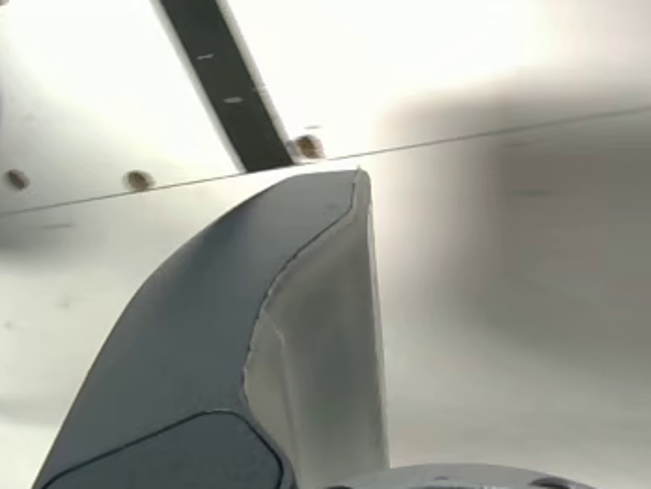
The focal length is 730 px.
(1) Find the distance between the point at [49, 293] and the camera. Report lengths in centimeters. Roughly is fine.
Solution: 30 cm
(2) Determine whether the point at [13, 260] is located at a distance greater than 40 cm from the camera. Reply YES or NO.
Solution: NO
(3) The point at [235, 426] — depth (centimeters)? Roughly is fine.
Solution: 7 cm
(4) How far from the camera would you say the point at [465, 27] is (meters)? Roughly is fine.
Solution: 0.18 m
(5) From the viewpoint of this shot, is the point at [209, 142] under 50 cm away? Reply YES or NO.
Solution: YES
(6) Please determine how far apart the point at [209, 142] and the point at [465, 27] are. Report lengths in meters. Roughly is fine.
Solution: 0.09 m
